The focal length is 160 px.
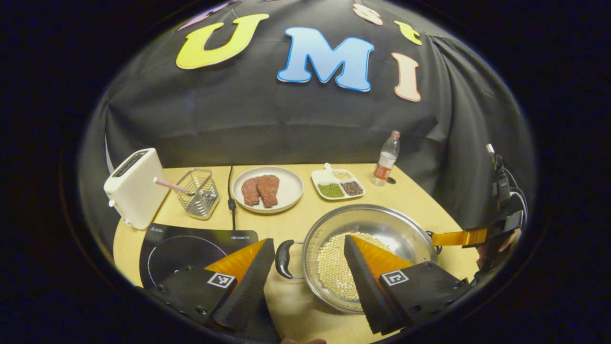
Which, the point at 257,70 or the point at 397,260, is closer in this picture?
the point at 397,260

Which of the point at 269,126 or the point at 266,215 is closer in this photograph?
the point at 266,215

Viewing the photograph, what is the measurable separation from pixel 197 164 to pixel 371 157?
778mm

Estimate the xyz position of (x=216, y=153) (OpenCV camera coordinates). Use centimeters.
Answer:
(-33.4, -9.0, 50.2)

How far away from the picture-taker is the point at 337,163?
66.2cm

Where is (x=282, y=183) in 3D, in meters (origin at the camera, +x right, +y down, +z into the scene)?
(-0.075, 0.034, 0.499)

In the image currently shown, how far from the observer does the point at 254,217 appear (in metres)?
0.362

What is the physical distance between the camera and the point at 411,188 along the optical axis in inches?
21.16

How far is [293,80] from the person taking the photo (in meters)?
0.408

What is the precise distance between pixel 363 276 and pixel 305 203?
0.351 m

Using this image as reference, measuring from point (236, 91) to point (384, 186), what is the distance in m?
0.655

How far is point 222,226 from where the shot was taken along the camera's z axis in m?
0.322

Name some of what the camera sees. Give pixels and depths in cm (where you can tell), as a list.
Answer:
- black induction cooktop (191,246): 20.0 cm
- wire basket (198,193)
- black cable (231,201)
- water bottle (385,160)
- white toaster (134,186)
- steel pot (382,224): 30.7 cm

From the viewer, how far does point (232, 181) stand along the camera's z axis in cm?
48.4

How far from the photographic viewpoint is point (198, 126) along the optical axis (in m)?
0.416

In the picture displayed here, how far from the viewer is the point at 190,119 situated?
1.267 ft

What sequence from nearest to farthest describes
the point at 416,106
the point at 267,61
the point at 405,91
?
the point at 267,61 → the point at 405,91 → the point at 416,106

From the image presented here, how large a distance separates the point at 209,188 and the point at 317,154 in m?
0.424
